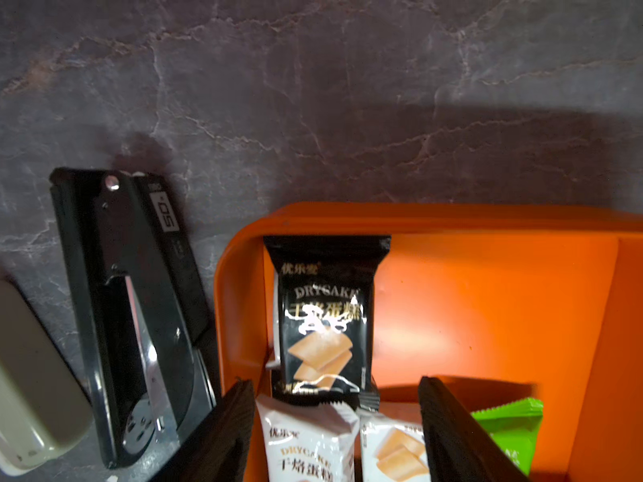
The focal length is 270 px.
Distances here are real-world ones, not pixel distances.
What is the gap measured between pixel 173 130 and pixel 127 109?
0.99 inches

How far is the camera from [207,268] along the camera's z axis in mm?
158

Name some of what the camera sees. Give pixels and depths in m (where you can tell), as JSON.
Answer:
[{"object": "beige stapler", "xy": [9, 376]}, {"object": "black cookie packet", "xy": [324, 317], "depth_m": 0.120}, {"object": "black stapler", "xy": [134, 312], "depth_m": 0.141}]

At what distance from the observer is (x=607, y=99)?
0.118m

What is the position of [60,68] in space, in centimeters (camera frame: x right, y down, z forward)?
(-13.0, -8.1, 14.3)

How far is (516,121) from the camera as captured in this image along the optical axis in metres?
0.124

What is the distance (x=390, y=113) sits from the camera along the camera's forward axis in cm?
13.0

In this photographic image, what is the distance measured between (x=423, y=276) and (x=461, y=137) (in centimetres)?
6.9

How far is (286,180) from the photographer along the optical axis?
143 mm

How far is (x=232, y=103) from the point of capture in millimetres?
137

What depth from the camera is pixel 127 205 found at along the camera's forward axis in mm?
127

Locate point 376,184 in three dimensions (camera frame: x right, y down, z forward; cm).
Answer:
(2.9, -2.7, 13.8)

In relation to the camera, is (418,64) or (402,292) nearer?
(418,64)

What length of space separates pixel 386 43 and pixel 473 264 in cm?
11.1

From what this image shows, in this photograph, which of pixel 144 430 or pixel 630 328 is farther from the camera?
pixel 144 430

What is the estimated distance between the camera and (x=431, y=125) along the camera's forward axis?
0.129m

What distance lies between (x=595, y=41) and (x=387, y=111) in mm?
96
